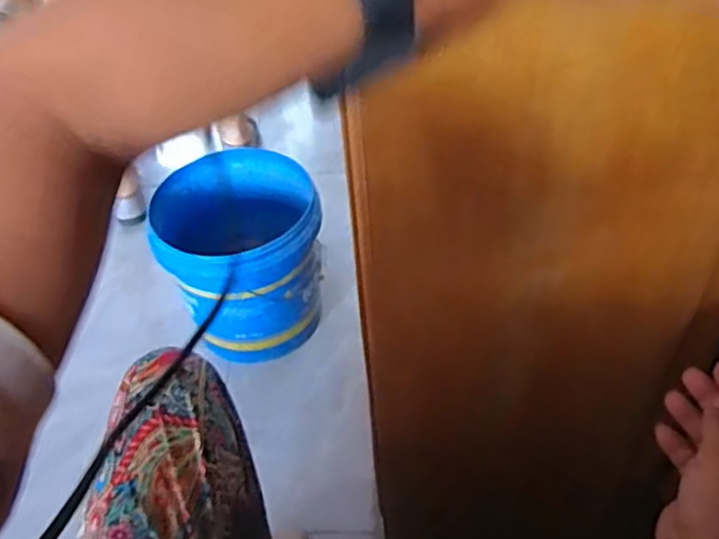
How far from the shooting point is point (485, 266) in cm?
48.2

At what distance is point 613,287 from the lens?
497 millimetres

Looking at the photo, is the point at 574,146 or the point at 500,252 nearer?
the point at 574,146

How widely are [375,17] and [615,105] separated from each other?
0.181m

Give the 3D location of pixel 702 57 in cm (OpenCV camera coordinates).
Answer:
(17.5, -10.8, 36.5)

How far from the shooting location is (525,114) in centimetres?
39.4

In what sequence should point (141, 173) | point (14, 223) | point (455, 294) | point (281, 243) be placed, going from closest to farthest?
point (14, 223)
point (455, 294)
point (281, 243)
point (141, 173)

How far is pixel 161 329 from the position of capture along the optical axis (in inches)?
47.62

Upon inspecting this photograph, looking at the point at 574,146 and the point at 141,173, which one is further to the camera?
the point at 141,173

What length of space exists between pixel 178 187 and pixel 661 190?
0.911 metres

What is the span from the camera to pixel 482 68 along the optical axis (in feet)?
1.235

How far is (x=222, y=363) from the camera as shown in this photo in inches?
45.35

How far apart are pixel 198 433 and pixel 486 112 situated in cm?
37.5

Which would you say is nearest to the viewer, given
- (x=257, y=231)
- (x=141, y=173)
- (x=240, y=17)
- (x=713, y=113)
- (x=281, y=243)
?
(x=240, y=17)

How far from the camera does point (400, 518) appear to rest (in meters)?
0.827

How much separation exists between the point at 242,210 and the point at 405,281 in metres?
0.761

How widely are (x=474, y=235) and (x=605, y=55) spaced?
0.139 metres

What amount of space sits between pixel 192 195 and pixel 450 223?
32.62 inches

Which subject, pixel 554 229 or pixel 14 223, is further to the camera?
pixel 554 229

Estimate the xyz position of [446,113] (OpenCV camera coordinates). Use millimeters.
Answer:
(49, -89, 397)

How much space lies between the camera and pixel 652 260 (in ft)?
1.573

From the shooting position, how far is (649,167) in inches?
16.67

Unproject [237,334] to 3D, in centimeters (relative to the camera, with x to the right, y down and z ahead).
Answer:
(-19.8, 10.5, 110.4)
